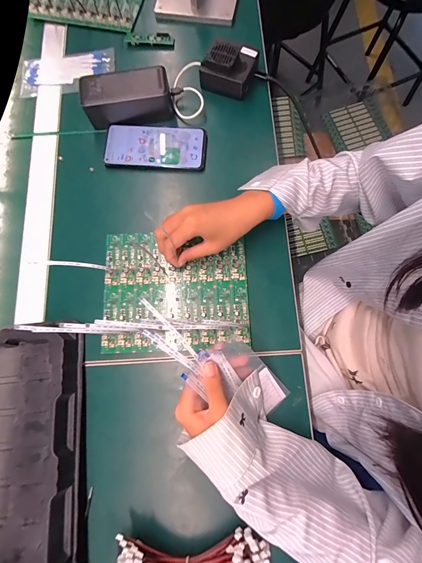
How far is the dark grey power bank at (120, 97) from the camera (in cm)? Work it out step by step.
Edge pixels: (80, 104), (170, 91)
Physical size parallel to the image plane ≈ 14.1 cm
Apparent size = √((170 − 80)² + (104 − 91)²) = 91 px
Focal length ≈ 270 px
Distance = focal length × physical size ÷ apparent size = 270 × 14.1 ÷ 91 = 41.8 cm
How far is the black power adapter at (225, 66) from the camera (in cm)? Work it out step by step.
Edge pixels: (200, 62), (253, 77)
Physical size parallel to the image plane ≈ 8.7 cm
Apparent size = √((253 − 200)² + (77 − 62)²) = 55 px
Distance = focal length × physical size ÷ apparent size = 270 × 8.7 ÷ 55 = 42.7 cm
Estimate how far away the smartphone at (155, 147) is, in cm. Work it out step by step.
Edge pixels: (105, 145), (206, 150)
Physical size parallel to the image plane ≈ 15.8 cm
Apparent size = √((206 − 105)² + (150 − 145)²) = 101 px
Distance = focal length × physical size ÷ apparent size = 270 × 15.8 ÷ 101 = 42.2 cm
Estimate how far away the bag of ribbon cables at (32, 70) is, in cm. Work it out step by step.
Edge pixels: (21, 80), (115, 67)
Physical size parallel to the image plane ≈ 16.3 cm
Apparent size = √((115 − 21)² + (80 − 67)²) = 95 px
Distance = focal length × physical size ÷ apparent size = 270 × 16.3 ÷ 95 = 46.3 cm
